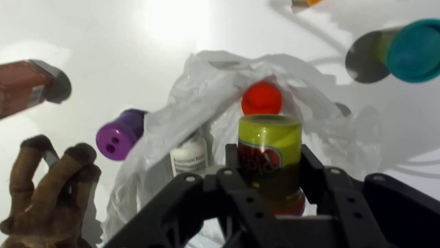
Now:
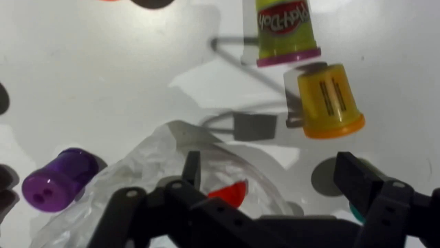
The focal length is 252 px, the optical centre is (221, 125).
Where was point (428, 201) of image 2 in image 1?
on the gripper
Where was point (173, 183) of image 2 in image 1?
on the gripper
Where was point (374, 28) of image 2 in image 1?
out of view
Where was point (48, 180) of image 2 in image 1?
[115, 130]
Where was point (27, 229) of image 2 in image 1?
hidden
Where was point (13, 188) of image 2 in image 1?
[96, 163]
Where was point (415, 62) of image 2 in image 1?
out of view
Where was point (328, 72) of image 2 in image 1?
out of view
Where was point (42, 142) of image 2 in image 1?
[105, 115]
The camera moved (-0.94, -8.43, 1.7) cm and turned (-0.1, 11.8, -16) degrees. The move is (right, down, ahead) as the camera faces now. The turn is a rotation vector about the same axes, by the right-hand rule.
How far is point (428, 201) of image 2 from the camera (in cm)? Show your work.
Match in image 1: it moves with the camera, so can't triangulate
Estimated depth ≈ 11.2 cm
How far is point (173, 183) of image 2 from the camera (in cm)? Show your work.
Match in image 1: it moves with the camera, so can't triangulate
Estimated depth ≈ 11.5 cm
